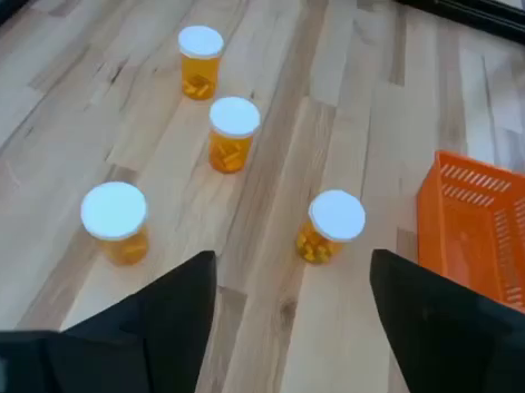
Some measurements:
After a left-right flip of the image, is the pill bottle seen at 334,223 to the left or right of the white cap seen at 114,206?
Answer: left
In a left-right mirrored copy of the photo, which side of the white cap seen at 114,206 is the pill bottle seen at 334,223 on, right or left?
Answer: left
